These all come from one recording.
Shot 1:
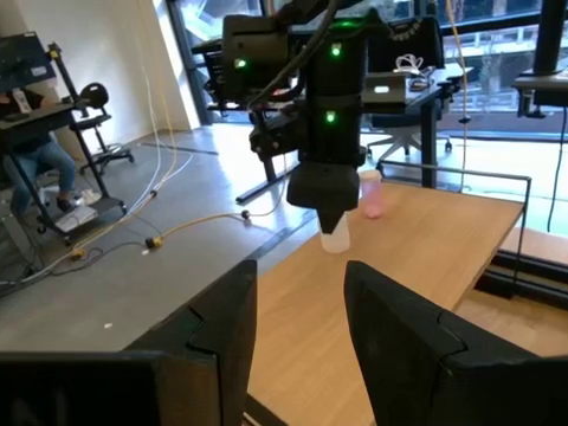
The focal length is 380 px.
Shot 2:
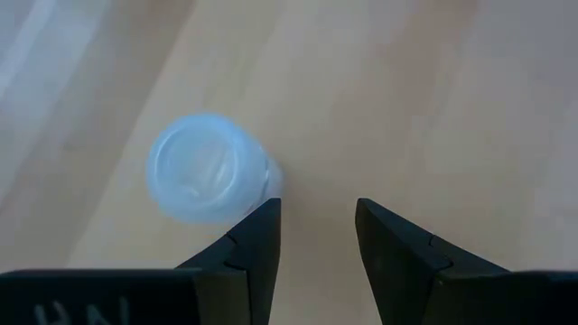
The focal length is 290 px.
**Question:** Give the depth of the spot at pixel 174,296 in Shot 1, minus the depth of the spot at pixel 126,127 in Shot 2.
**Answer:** 1.97 m

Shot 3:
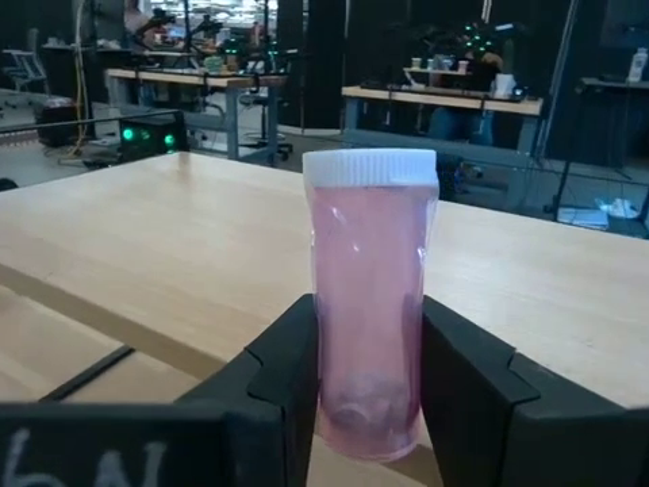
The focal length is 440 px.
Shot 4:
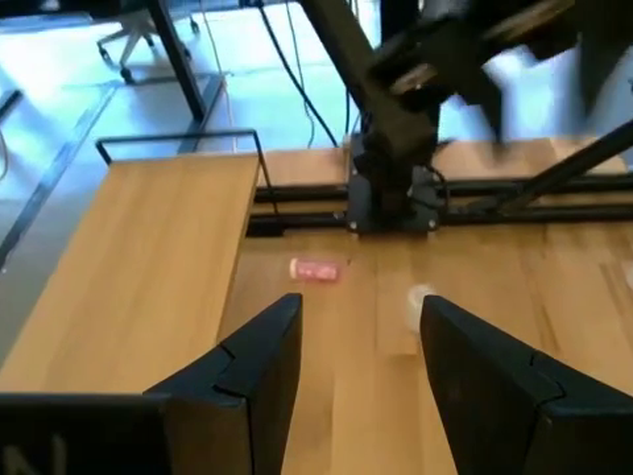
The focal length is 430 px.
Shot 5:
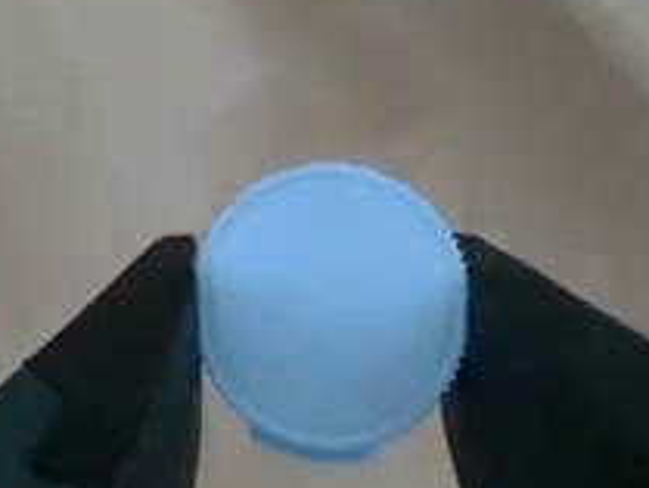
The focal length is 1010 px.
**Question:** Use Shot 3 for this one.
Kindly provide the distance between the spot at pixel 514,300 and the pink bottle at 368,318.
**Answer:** 0.11 m

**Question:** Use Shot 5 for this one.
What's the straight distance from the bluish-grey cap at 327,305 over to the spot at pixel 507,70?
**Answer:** 0.31 m

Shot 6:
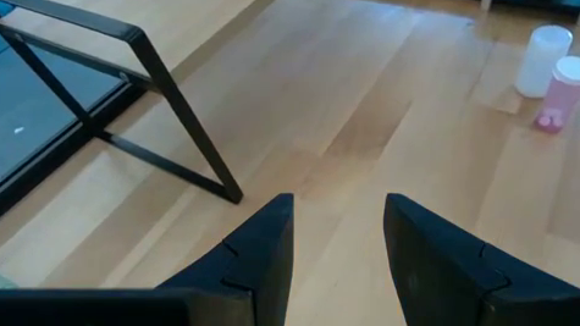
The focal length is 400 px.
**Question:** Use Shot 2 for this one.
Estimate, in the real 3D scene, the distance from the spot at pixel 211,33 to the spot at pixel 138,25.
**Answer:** 0.04 m

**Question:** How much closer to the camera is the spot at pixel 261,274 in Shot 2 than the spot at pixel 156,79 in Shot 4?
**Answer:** 2.58 m

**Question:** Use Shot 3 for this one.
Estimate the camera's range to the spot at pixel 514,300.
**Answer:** 0.17 m

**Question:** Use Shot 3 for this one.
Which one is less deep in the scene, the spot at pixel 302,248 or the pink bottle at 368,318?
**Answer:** the pink bottle at 368,318

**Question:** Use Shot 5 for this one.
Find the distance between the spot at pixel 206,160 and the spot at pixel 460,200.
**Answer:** 0.10 m

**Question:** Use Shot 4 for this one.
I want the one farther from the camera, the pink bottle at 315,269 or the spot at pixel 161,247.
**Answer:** the pink bottle at 315,269

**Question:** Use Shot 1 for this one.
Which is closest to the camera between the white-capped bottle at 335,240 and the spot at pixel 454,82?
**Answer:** the white-capped bottle at 335,240

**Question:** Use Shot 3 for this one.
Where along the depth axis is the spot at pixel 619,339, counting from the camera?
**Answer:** 0.15 m

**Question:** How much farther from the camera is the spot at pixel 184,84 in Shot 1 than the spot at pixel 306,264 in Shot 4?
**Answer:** 4.26 m

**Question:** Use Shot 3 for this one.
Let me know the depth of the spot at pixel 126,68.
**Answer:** 3.63 m

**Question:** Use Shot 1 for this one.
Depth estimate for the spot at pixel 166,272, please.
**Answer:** 2.36 m

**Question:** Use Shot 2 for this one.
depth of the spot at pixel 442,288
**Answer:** 0.05 m

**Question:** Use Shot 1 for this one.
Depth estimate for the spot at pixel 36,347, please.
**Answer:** 1.94 m

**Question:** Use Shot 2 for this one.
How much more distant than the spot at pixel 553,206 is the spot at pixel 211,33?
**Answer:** 0.03 m

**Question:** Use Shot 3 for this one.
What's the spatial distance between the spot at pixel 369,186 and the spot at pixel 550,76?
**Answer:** 3.33 m

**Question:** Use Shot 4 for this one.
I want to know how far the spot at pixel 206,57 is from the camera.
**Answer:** 2.70 m

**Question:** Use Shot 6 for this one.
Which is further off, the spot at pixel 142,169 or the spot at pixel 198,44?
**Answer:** the spot at pixel 142,169

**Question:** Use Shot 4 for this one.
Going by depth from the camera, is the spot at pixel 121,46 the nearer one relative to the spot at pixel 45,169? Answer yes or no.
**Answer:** no

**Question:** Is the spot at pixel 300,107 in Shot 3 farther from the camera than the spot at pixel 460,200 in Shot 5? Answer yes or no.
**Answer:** yes

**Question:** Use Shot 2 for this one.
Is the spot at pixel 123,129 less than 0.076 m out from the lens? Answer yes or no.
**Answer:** no

